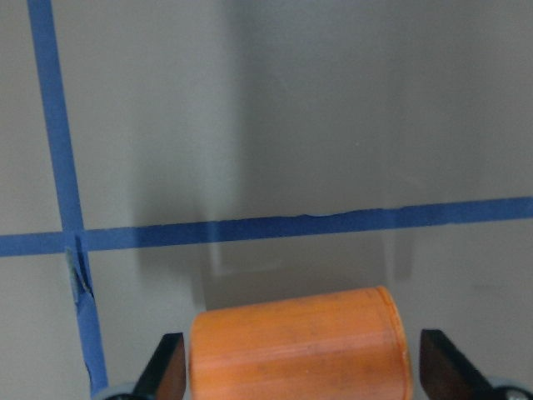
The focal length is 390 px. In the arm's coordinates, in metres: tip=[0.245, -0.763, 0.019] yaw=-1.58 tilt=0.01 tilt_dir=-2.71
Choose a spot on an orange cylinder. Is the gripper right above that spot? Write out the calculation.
Orange cylinder: at (300, 351)
Spot straight below the gripper: (298, 340)
Offset right in the picture ≈ 0.000 m
Offset up in the picture ≈ 0.004 m
Picture right, in the arm's axes = (cos(yaw), sin(yaw)) = (cos(-1.58), sin(-1.58)) = (-0.009, -1.000)
Picture up, in the arm's axes = (-sin(yaw), cos(yaw)) = (1.000, -0.009)
Move = offset right × picture right + offset up × picture up = 0.000 × (-0.009, -1.000) + 0.004 × (1.000, -0.009) = (0.004, 0.000) m
New position = tip + move = (0.245, -0.763) + (0.004, 0.000) = (0.249, -0.763) m
Length of the move = √(0.004² + 0.000²) = 0.004 m
Lined up (within 0.02 m)? 0.004 < 0.02, so yes
